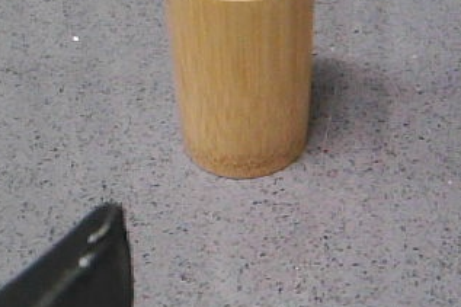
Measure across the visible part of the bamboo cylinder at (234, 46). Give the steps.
Physical size ≈ 7.4 cm
Opposite edges: (170, 46), (311, 46)
Size in the image = 311 - 170 = 141 px
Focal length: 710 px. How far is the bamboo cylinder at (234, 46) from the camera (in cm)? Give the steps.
Distance from the camera = focal length · physical size / size in the image = 710 · 7.4 / 141 = 37.3 cm
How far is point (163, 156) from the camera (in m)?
0.427
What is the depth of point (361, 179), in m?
0.419
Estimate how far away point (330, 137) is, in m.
0.444
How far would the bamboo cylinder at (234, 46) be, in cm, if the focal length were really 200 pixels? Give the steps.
Distance from the camera = focal length · physical size / size in the image = 200 · 7.4 / 141 = 10.5 cm
